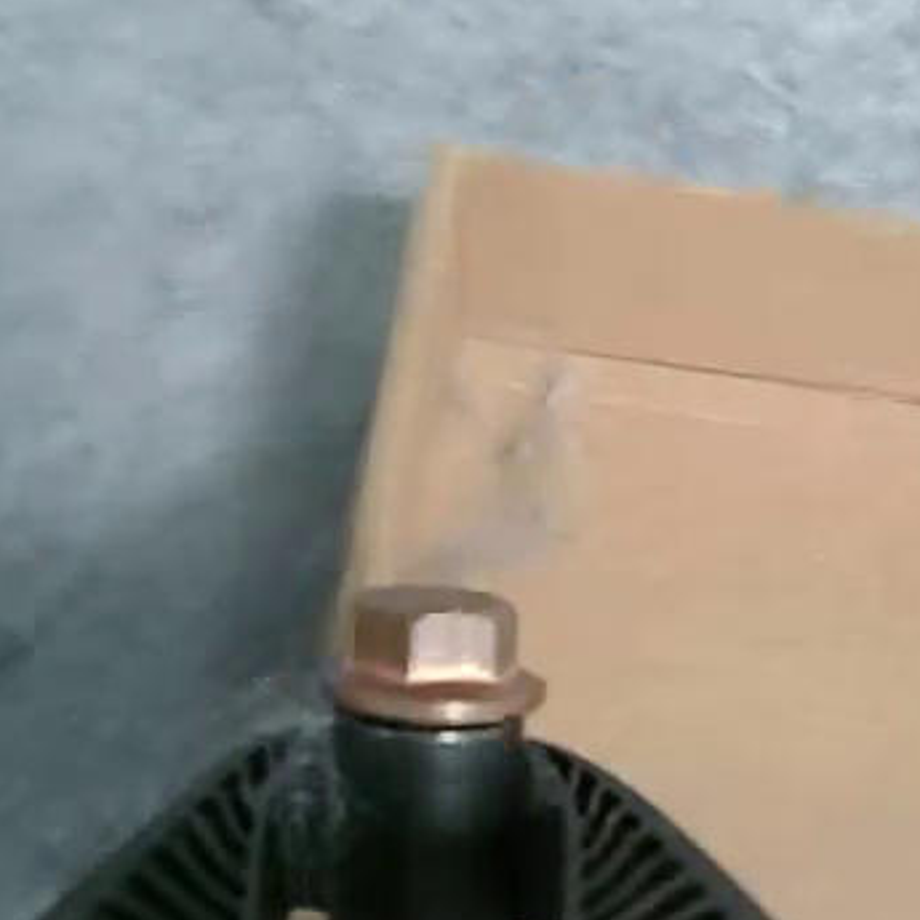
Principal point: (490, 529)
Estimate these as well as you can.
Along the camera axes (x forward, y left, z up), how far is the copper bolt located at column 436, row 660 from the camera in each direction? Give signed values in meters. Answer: [0.112, 0.005, -0.012]
